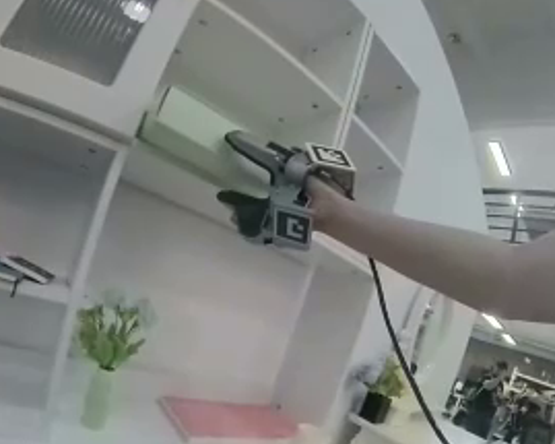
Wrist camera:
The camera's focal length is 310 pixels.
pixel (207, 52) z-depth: 68 centimeters.
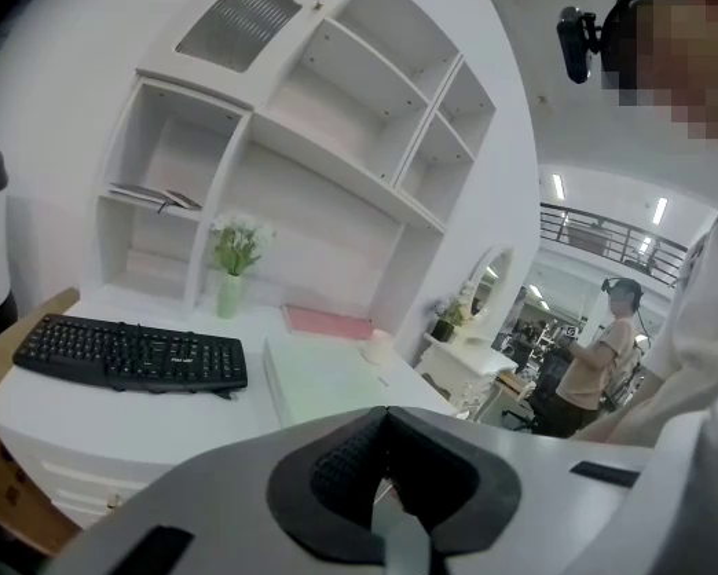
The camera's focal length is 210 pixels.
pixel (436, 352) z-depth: 119 centimeters.
